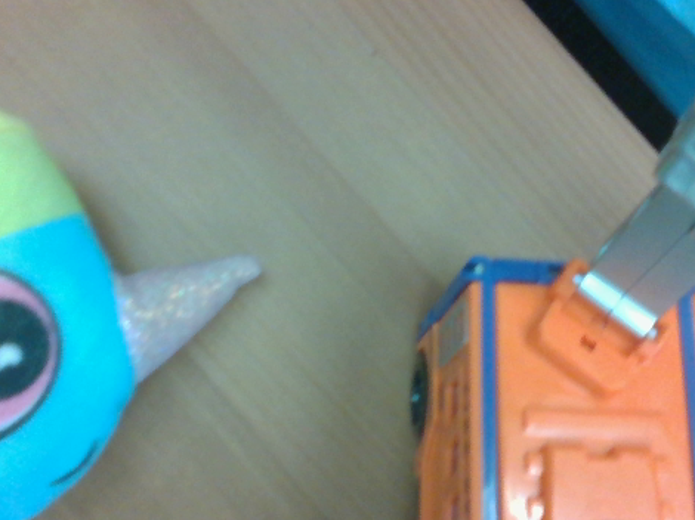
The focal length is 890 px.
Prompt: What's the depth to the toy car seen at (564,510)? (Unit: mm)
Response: 154 millimeters

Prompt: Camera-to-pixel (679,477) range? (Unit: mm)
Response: 161 millimeters

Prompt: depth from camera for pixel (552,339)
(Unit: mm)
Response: 162 millimeters

